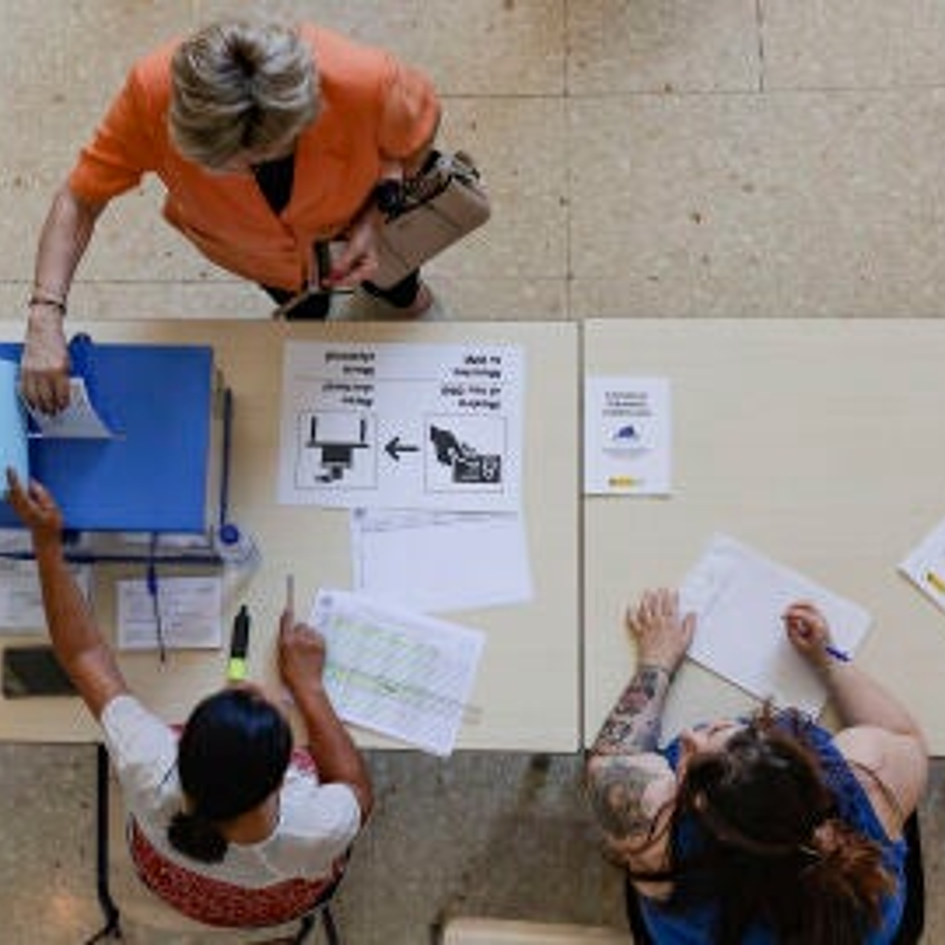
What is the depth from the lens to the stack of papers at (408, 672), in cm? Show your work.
Edges: (309, 621), (477, 675)
Physical size across the line of sight ≈ 28.0 cm
Size in pixels = √((477 - 309)² + (675 - 621)²) = 176 px
Focal length ≈ 1230 px
Depth = focal length × physical size / size in pixels = 1230 × 28.0 / 176 = 195.7 cm
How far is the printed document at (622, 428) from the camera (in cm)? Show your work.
Edges: (627, 376), (627, 495)
Physical size across the line of sight ≈ 19.5 cm
Size in pixels = 495 - 376 = 119 px
Depth = focal length × physical size / size in pixels = 1230 × 19.5 / 119 = 201.6 cm
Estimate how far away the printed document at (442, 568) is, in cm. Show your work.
Edges: (352, 560), (529, 564)
Physical size across the line of sight ≈ 28.6 cm
Size in pixels = √((529 - 352)² + (564 - 560)²) = 177 px
Depth = focal length × physical size / size in pixels = 1230 × 28.6 / 177 = 198.7 cm
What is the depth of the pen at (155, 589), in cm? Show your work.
Edges: (150, 533), (159, 662)
Physical size across the line of sight ≈ 21.0 cm
Size in pixels = √((159 - 150)² + (662 - 533)²) = 129 px
Depth = focal length × physical size / size in pixels = 1230 × 21.0 / 129 = 200.2 cm
